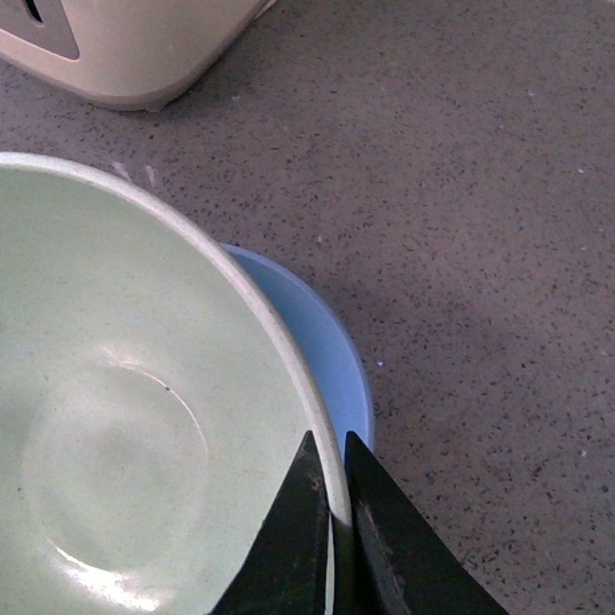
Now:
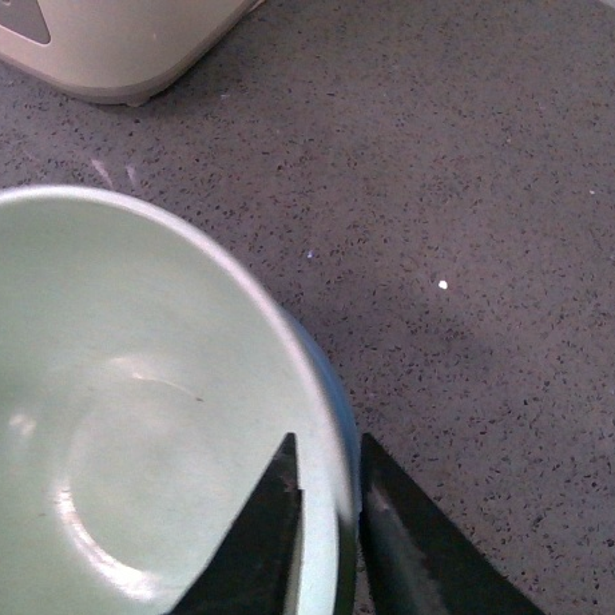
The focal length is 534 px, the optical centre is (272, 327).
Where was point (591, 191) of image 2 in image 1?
[580, 170]
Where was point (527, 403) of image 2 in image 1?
[524, 365]
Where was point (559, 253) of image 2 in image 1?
[551, 228]
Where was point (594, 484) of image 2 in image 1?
[588, 437]
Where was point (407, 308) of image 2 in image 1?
[410, 284]
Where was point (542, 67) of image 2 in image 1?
[530, 56]
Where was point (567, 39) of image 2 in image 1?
[554, 29]
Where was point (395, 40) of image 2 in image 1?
[391, 39]
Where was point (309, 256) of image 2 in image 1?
[319, 240]
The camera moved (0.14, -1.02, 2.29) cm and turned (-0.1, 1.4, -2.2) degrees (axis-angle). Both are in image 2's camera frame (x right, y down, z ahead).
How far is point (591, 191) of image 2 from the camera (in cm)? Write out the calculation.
Same point in image 1: (580, 170)
Lens distortion: small
With the camera's turn undone = (580, 170) rotated by (0.1, -1.4, 2.2) degrees = (569, 183)
Parallax in x = 569 - 591 = -22 px
Pixels from centre = 569 - 272 = 297 px
Depth = (focal length × move right - pixels from centre × move ahead) / parallax = (534 × 0.14 - 297 × 2.29) / (-22) = (74.76 - 680.13) / (-22) = -605.37 / (-22) = 27.5 cm
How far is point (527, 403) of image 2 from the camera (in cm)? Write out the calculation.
Same point in image 1: (524, 365)
Lens distortion: small
With the camera's turn undone = (524, 365) rotated by (0.1, -1.4, 2.2) degrees = (507, 373)
Parallax in y = 373 - 403 = -30 px
Pixels from centre = 373 - 327 = 46 px
Depth = (focal length × move down - pixels from centre × move ahead) / parallax = (534 × (-1.02) - 46 × 2.29) / (-30) = (-544.68 - 105.34) / (-30) = -650.02 / (-30) = 21.7 cm
